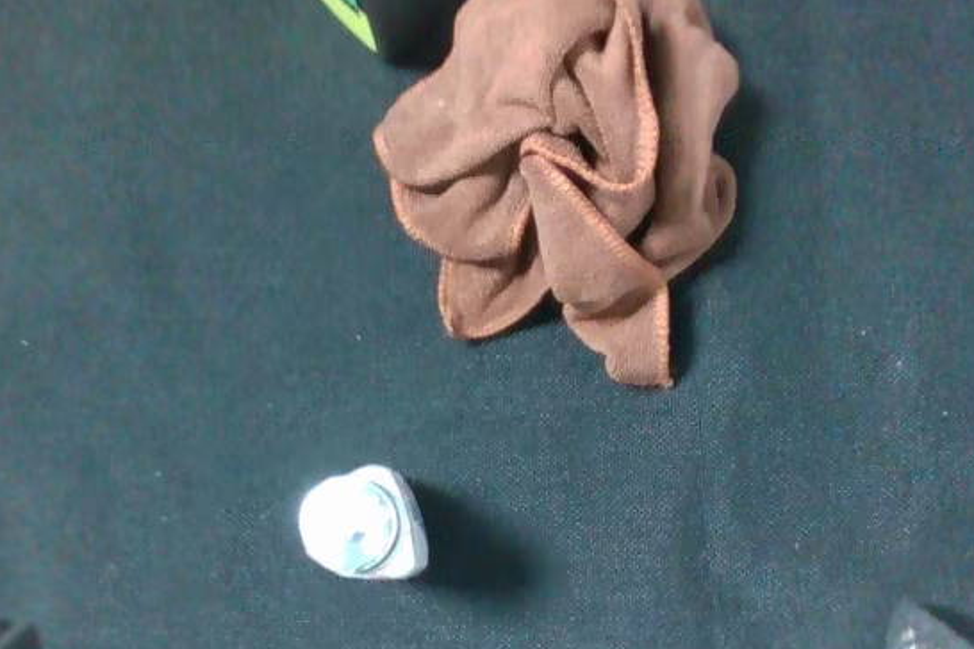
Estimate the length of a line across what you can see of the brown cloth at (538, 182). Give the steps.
Real span ≈ 13.2 cm
Edges: (390, 180), (735, 185)
Apparent span = √((735 − 390)² + (185 − 180)²) = 345 px
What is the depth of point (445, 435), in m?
0.430
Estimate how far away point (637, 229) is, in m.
0.403
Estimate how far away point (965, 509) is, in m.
0.414
